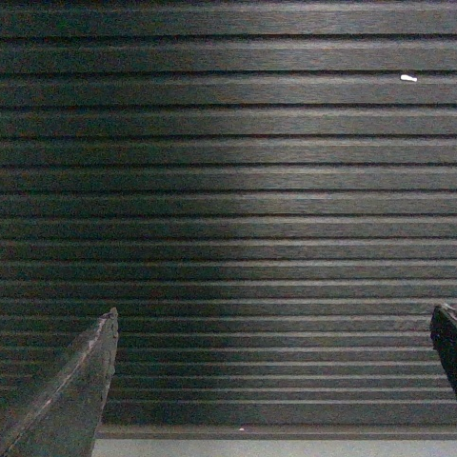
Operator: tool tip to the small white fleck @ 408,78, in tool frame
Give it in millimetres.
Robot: right by 112 mm, then up by 31 mm, then forward by 218 mm
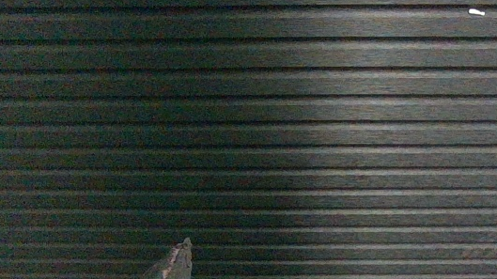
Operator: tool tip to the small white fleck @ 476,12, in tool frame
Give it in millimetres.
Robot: right by 112 mm, then up by 30 mm, then forward by 222 mm
